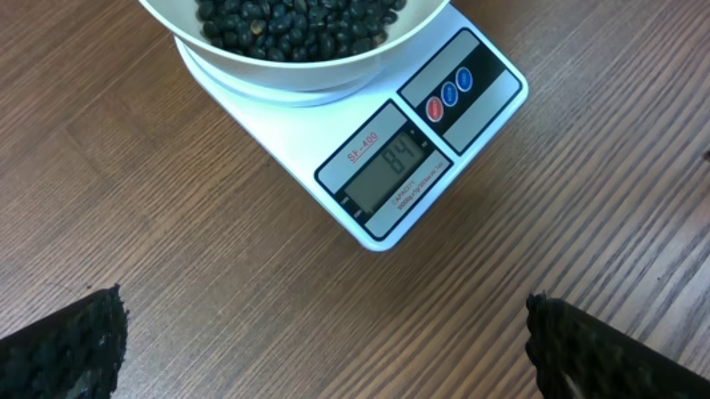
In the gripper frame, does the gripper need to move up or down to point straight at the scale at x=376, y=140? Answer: It's down in the gripper's frame.
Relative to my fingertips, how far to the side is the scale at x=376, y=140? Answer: Estimate: 2.4 cm to the right.
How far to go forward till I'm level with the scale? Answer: Approximately 16.8 cm.
